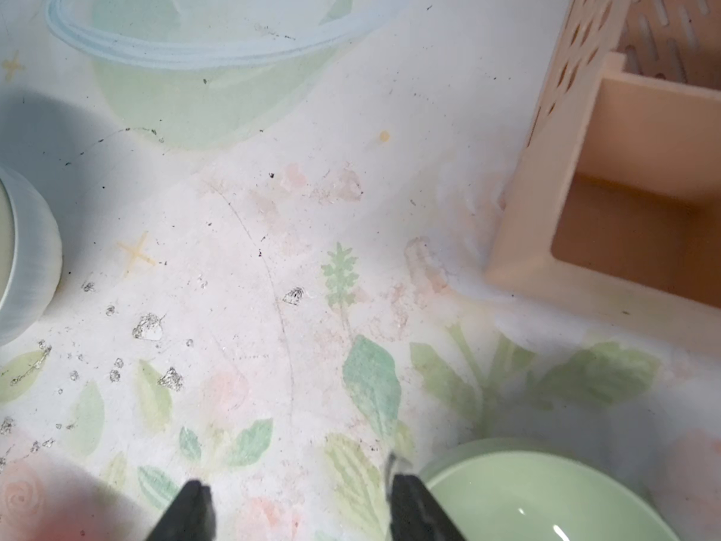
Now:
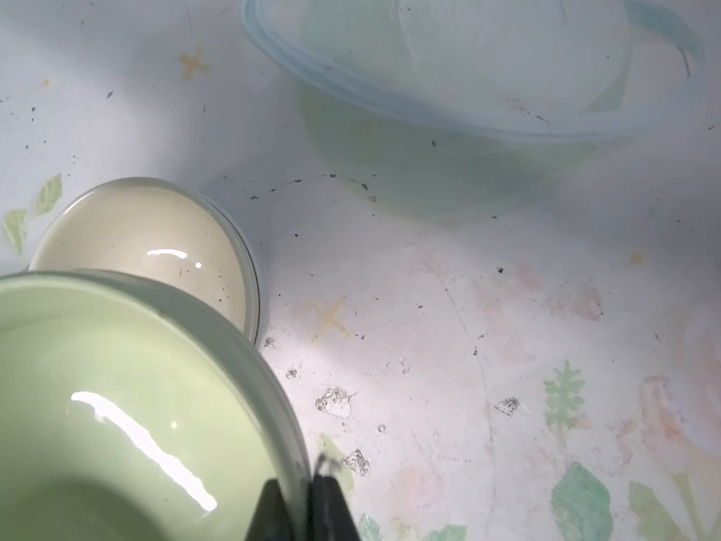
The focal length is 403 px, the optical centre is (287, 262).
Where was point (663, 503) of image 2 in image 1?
[442, 357]
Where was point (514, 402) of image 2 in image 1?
[299, 292]
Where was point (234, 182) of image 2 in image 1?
[51, 156]
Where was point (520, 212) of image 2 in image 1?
[282, 120]
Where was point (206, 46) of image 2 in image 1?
[21, 49]
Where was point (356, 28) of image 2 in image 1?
[134, 4]
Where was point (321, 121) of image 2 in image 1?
[114, 87]
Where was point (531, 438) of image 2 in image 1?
[317, 321]
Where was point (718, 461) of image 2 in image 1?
[485, 305]
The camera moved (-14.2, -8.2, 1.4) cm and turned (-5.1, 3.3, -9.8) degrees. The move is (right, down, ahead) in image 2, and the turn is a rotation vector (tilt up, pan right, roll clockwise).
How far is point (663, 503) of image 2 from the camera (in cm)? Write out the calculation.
Same point in image 1: (442, 357)
Lens distortion: small, but non-square pixels can throw off triangulation
Estimated depth ≈ 22.2 cm
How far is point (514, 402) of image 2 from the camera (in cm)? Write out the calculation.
Same point in image 1: (299, 292)
Lens distortion: small, but non-square pixels can throw off triangulation
Estimated depth ≈ 23.7 cm
